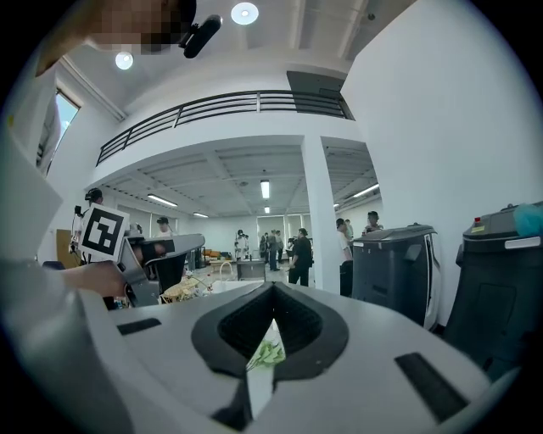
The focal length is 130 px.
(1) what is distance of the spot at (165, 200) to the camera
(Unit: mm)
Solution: About 3211 mm
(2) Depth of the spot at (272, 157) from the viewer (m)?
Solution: About 2.354 m
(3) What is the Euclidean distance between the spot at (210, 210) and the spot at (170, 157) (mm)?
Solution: About 3724 mm
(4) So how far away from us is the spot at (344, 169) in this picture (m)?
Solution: About 2.873 m
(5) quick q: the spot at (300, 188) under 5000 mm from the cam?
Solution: Yes
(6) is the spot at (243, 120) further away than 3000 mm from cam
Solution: No
